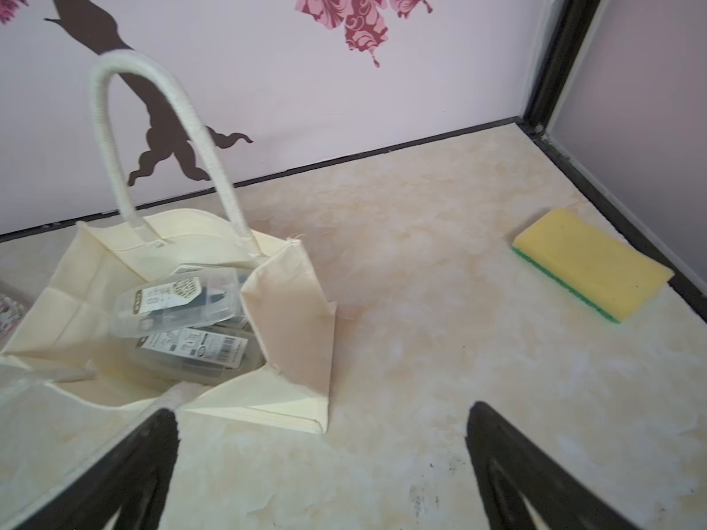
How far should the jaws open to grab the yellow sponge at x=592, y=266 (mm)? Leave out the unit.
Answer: 75
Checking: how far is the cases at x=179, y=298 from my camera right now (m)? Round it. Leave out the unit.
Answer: 0.27
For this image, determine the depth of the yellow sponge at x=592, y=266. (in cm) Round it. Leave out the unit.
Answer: 31
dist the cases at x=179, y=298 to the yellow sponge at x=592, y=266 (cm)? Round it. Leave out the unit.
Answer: 41
